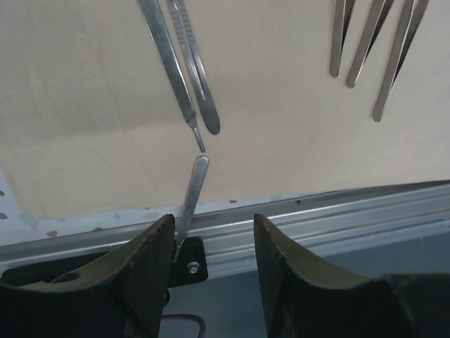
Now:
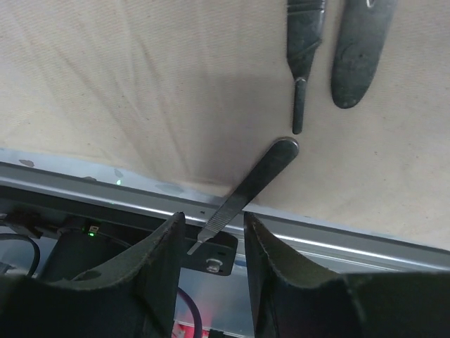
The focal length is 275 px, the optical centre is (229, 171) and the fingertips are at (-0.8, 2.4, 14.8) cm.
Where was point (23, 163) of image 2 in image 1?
[49, 235]
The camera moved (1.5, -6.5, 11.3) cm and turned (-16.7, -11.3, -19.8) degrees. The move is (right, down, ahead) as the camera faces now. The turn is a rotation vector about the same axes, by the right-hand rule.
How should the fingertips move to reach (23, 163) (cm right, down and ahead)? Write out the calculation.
Match in image 1: (49, 235)
Lens distortion: small
Without the rotation = (49, 235) rotated by (16.7, 11.3, 19.8) degrees = (120, 103)
Shift in x = 120 - 23 = 97 px
Pixels from centre = 120 - 229 = -109 px
Depth = (focal length * move right - pixels from centre * move ahead) / shift = (275 * 1.5 - (-109) * 11.3) / 97 = (412.5 - (-1231.7)) / 97 = 1644.2 / 97 = 17.0 cm
Right of the camera ≈ -13.0 cm
Down from the camera ≈ -0.5 cm
Offset = (right, down, depth) - fingertips = (-13.0, -0.5, 17.0) - (-0.8, 2.4, 14.8) = (-12.2, -2.9, 2.2) cm
Between the fingers? no
